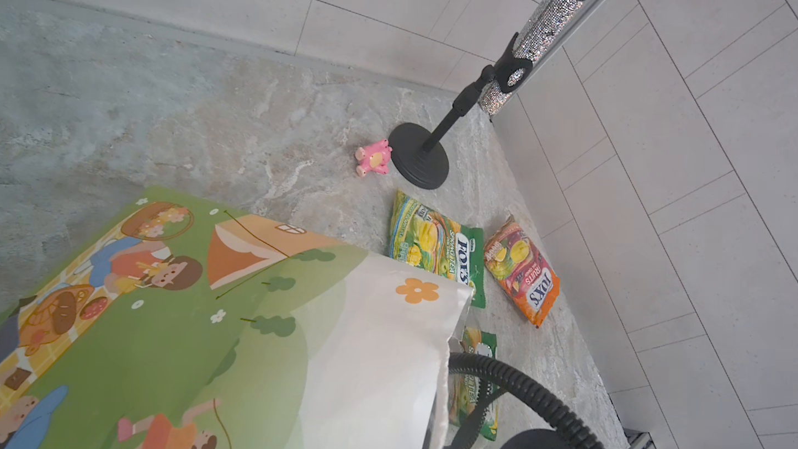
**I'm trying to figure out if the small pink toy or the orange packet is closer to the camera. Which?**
the small pink toy

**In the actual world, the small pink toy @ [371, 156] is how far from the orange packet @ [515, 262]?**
~28.2 cm

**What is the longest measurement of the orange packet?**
~15.6 cm

